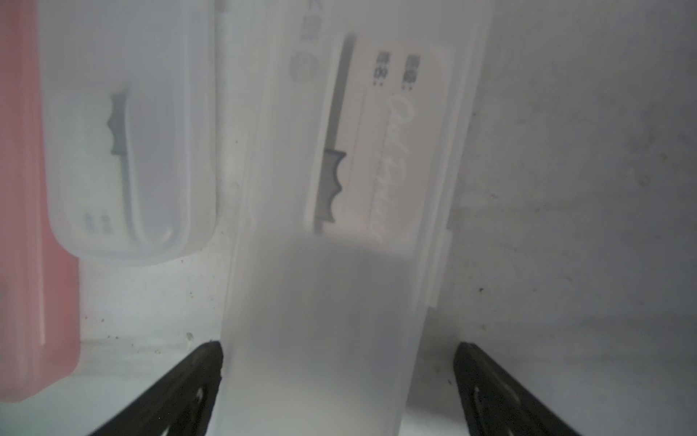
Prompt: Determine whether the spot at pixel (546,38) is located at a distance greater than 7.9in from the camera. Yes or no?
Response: no

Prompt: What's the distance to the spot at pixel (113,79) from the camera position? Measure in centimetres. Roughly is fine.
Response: 10

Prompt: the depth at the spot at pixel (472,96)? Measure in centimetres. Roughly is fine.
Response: 9

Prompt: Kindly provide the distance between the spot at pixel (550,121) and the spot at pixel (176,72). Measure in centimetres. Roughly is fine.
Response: 15

